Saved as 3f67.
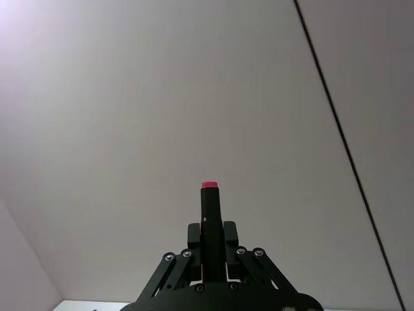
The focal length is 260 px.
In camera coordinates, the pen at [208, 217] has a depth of 16 cm.
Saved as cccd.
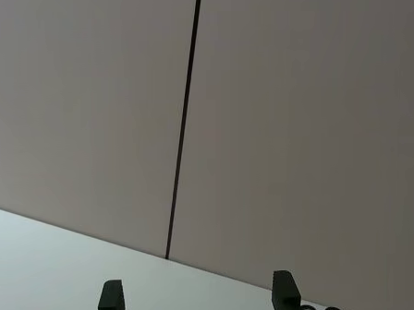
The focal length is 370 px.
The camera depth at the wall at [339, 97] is 33 cm.
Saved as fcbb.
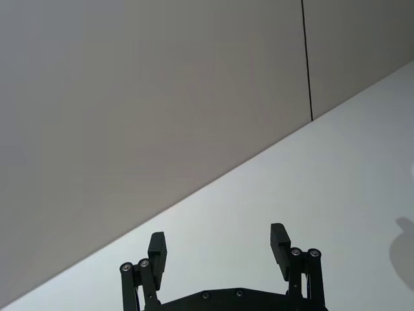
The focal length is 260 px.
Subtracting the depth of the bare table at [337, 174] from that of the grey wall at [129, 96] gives -5 cm.
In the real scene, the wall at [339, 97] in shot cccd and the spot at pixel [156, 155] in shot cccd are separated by 20 cm, point to point.
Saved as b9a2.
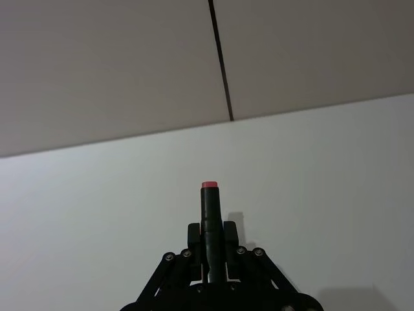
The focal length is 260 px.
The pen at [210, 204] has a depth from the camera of 17 cm.
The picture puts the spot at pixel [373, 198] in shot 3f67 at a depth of 34 cm.
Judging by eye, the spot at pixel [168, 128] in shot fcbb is 37 cm from the camera.
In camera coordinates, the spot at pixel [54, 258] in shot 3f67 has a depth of 80 cm.
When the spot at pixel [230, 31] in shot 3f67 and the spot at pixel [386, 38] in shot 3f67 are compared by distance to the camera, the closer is the spot at pixel [386, 38] in shot 3f67.
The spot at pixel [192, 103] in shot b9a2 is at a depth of 31 cm.
